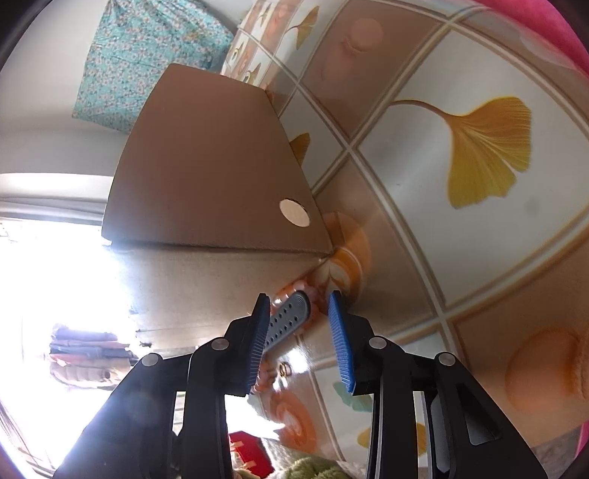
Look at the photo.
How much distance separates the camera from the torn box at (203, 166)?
10.5 centimetres
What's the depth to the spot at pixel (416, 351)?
8.0 centimetres
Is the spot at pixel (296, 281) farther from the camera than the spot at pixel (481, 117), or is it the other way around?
The spot at pixel (296, 281)
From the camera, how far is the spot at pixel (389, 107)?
9.4 centimetres
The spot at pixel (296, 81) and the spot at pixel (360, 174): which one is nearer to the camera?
The spot at pixel (360, 174)
